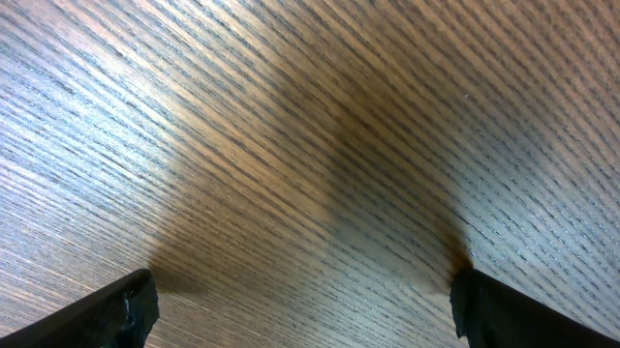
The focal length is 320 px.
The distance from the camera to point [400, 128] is 3.1 in.
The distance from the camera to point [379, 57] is 2.8 in.
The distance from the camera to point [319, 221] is 3.5 in.
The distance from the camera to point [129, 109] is 3.1 in.
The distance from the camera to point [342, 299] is 4.0 in.
